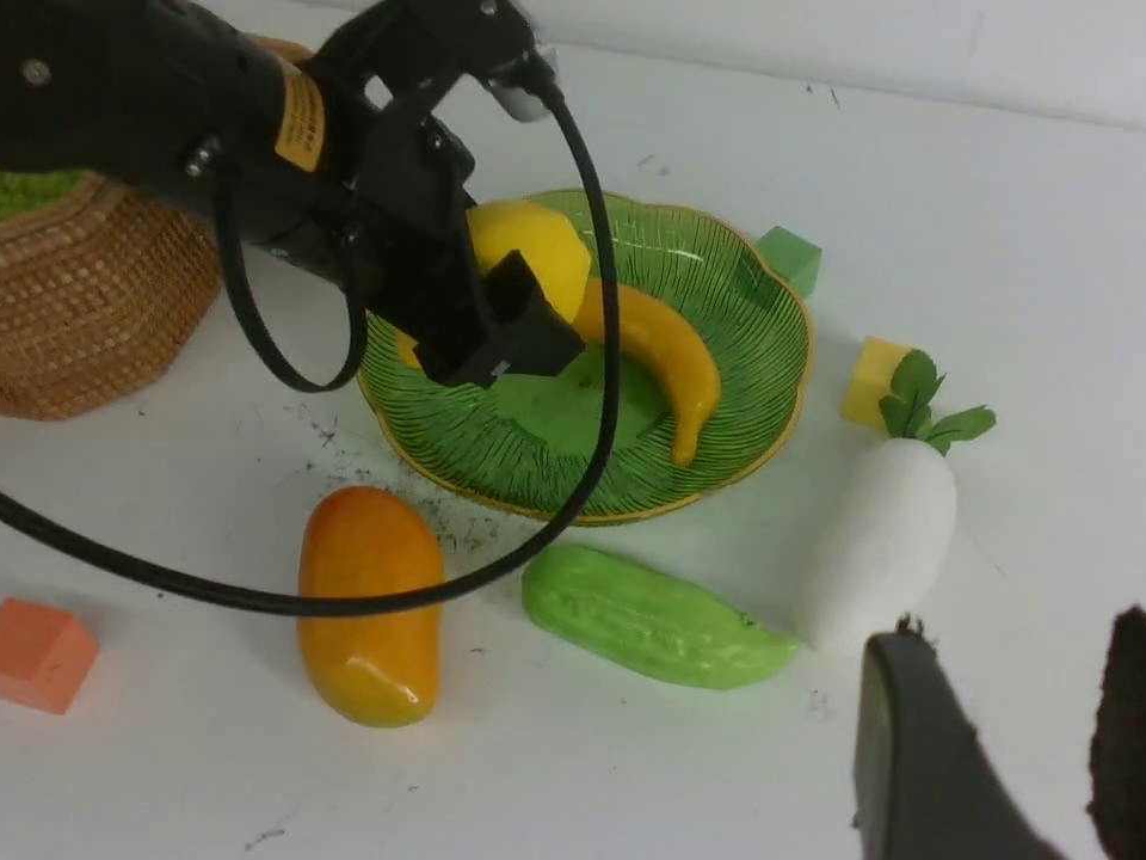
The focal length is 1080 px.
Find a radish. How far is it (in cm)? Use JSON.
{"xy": [885, 539], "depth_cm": 49.4}
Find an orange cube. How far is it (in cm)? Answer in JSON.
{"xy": [30, 655], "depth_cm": 46.7}
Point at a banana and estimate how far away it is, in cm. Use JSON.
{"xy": [661, 344], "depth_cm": 58.3}
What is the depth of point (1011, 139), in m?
0.765
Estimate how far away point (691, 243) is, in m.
0.649
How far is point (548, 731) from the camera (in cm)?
49.0
